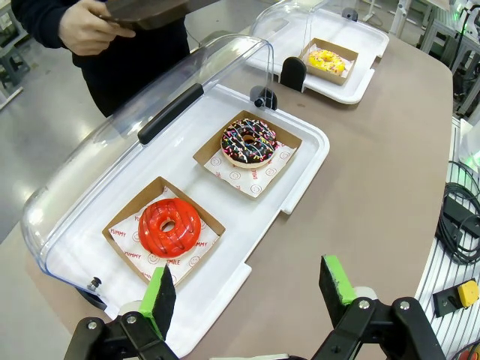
Turned upside down by a half turn, would the image show the yellow donut at 325,60 in its left half?

yes

Is pulling the red glazed donut at 169,244 to the left in the photo a way to move it away from the yellow donut at 325,60?

yes

If the image were displayed upside down on a monitor, which of the sprinkled donut at 249,142 or the yellow donut at 325,60 would a viewer see further down the screen?

the yellow donut

